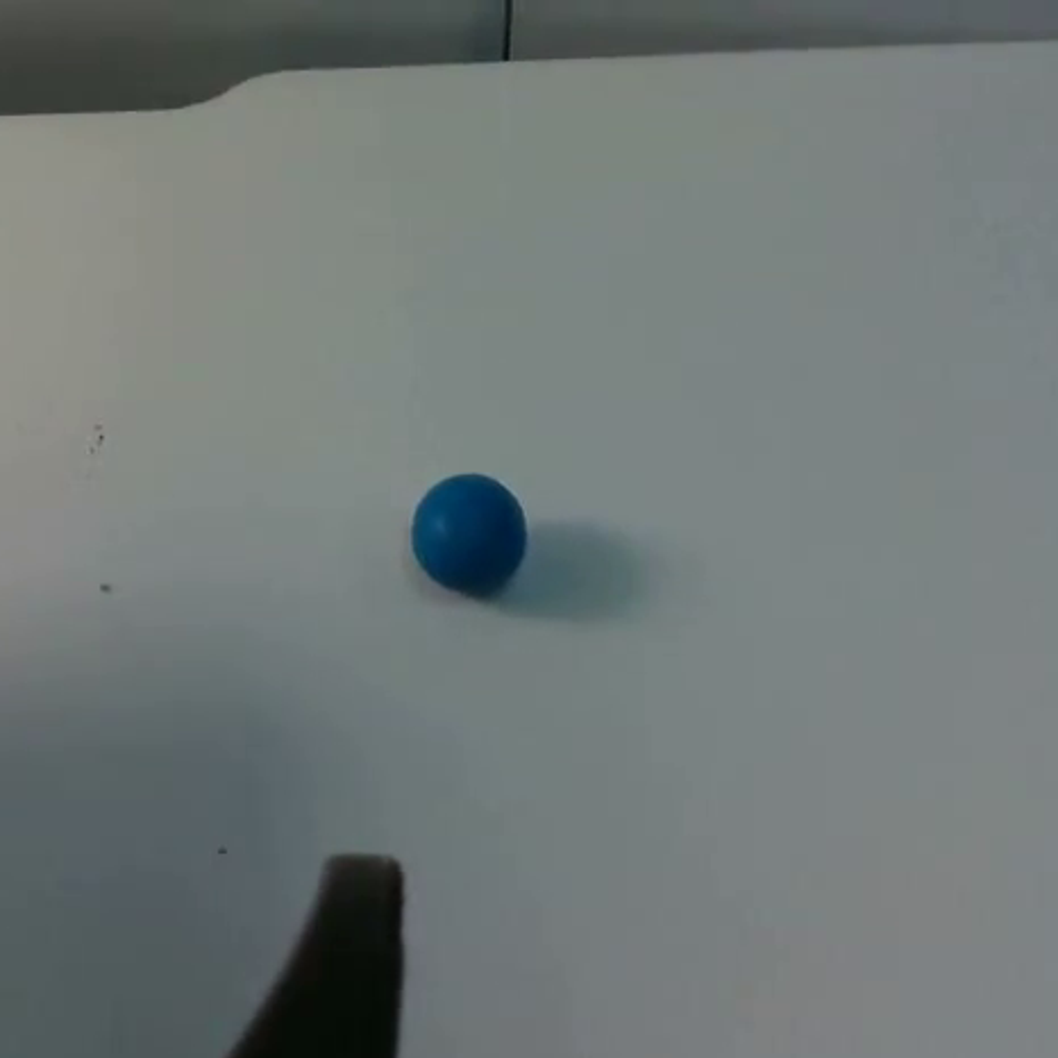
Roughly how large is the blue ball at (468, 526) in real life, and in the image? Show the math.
Physical size ≈ 4.3 cm
Endpoints: (468, 475), (468, 593)
Apparent size = 593 - 475 = 118 px
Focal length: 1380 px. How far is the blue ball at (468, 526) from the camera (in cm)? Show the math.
Distance = focal length · physical size / apparent size = 1380 · 4.3 / 118 = 50.3 cm
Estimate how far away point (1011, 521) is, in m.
0.531
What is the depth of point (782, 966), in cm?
43.3
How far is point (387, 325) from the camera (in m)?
0.609
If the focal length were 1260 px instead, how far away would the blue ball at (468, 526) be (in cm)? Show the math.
Distance = focal length · physical size / apparent size = 1260 · 4.3 / 118 = 45.9 cm
